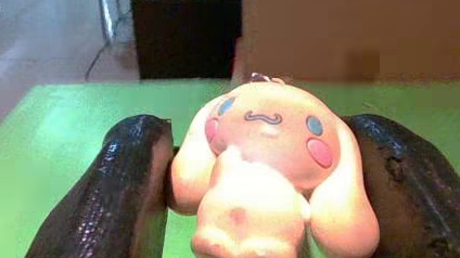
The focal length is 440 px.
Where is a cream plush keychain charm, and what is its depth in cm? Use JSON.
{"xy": [268, 163], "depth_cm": 8.2}
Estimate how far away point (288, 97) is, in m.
0.09
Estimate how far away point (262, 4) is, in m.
0.57
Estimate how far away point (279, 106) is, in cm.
8.9
